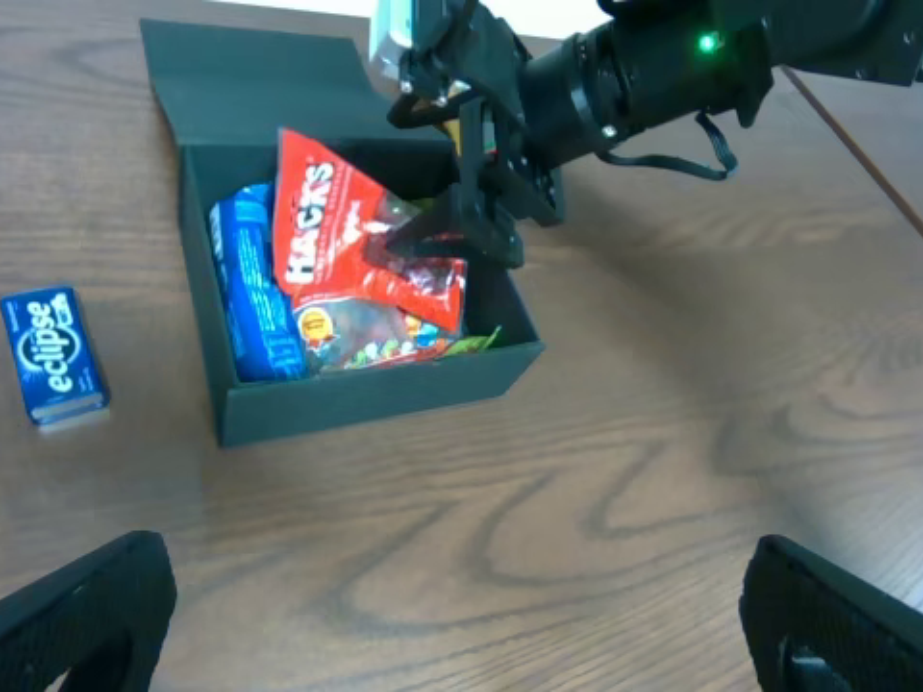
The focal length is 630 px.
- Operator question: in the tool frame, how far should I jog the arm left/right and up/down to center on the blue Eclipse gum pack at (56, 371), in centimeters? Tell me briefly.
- Move 22.4 centimetres left and 9.5 centimetres down.
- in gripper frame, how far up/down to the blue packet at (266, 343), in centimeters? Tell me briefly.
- Move 9.3 centimetres down.
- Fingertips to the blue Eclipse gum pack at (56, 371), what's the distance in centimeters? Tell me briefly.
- Estimated at 34.0 centimetres.
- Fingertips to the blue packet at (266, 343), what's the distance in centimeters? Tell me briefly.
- Estimated at 30.8 centimetres.
